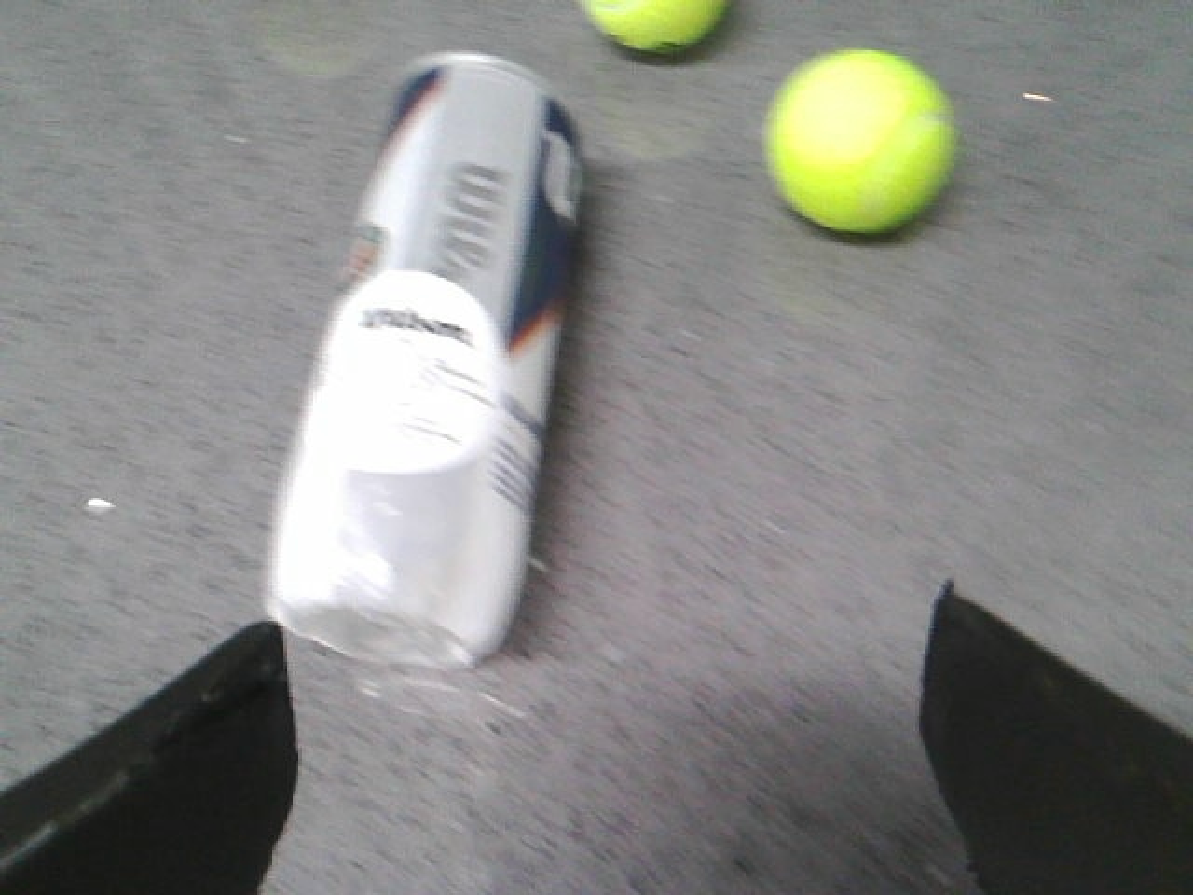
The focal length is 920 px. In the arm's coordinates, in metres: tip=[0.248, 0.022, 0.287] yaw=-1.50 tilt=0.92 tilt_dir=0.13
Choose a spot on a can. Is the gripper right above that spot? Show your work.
Can: at (416, 455)
Going straight down, the gripper lands at: (665, 861)
Error right in the picture: about -0.063 m
Error up in the picture: about 0.098 m
Picture right, in the arm's axes = (cos(yaw), sin(yaw)) = (cos(-1.50), sin(-1.50)) = (0.071, -0.997)
Picture up, in the arm's axes = (-sin(yaw), cos(yaw)) = (0.997, 0.071)
Move = error right * picture right + error up * picture up = -0.063 * (0.071, -0.997) + 0.098 * (0.997, 0.071) = (0.093, 0.070) m
Goal = tip + move = (0.248, 0.022) + (0.093, 0.070) = (0.341, 0.092) m
Length of the move = sqrt(0.093^2 + 0.070^2) = 0.116 m
Lined up (within 0.02 m)? 0.116 >= 0.02, so no
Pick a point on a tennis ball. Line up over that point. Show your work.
Tennis ball: at (860, 125)
Going straight down, the gripper lands at: (665, 861)
Error right in the picture: about 0.086 m
Error up in the picture: about 0.234 m
Picture right, in the arm's axes = (cos(yaw), sin(yaw)) = (cos(-1.50), sin(-1.50)) = (0.071, -0.997)
Picture up, in the arm's axes = (-sin(yaw), cos(yaw)) = (0.997, 0.071)
Move = error right * picture right + error up * picture up = 0.086 * (0.071, -0.997) + 0.234 * (0.997, 0.071) = (0.239, -0.069) m
Goal = tip + move = (0.248, 0.022) + (0.239, -0.069) = (0.487, -0.047) m
Length of the move = sqrt(0.239^2 + (-0.069)^2) = 0.249 m
Lined up before the move (within 0.02 m)? 0.249 >= 0.02, so no
